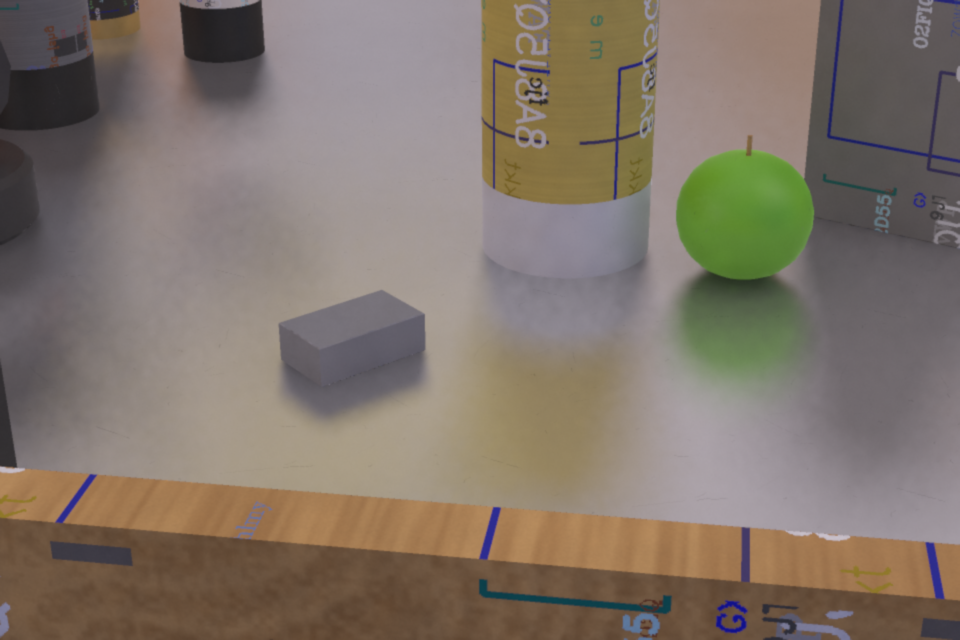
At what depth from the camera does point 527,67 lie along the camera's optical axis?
28.99 inches

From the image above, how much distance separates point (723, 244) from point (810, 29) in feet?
1.677

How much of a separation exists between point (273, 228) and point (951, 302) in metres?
0.356

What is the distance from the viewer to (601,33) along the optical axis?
725 mm

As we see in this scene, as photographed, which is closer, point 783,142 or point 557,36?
point 557,36

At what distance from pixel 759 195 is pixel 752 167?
1.7 centimetres

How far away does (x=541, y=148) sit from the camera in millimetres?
751

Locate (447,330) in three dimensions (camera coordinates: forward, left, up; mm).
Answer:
(725, 15, -5)

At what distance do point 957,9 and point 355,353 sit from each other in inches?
13.66

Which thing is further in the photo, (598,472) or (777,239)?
(777,239)

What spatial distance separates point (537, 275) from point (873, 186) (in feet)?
0.630

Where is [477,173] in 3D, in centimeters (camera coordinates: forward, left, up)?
(91.5, 0.1, 8.7)

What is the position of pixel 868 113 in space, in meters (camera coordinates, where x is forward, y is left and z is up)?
(0.809, -0.204, 0.108)

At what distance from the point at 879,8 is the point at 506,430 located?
31.6 cm

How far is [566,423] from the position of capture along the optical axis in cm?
64.6

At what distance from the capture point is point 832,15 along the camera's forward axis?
80.0 centimetres

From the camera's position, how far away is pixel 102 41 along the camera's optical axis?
1.177 m

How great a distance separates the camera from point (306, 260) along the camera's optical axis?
2.625 ft

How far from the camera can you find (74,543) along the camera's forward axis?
1.093ft

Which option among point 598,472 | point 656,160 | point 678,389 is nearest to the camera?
point 598,472

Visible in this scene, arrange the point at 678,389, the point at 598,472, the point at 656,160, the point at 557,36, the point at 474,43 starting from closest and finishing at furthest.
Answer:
1. the point at 598,472
2. the point at 678,389
3. the point at 557,36
4. the point at 656,160
5. the point at 474,43

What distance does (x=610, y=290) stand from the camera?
765 millimetres
